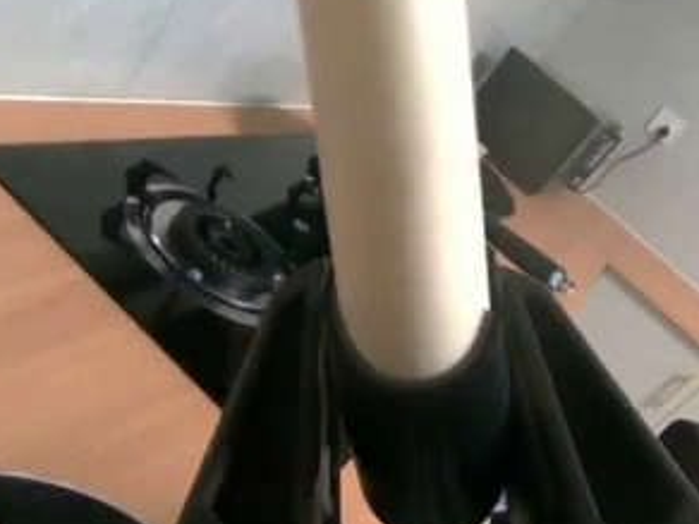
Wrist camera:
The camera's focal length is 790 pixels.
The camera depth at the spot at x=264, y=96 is 48.1 inches.
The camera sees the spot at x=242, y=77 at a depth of 44.7 inches.
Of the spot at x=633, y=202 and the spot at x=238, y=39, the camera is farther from the spot at x=633, y=202.
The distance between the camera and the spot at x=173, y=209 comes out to 29.2 inches.
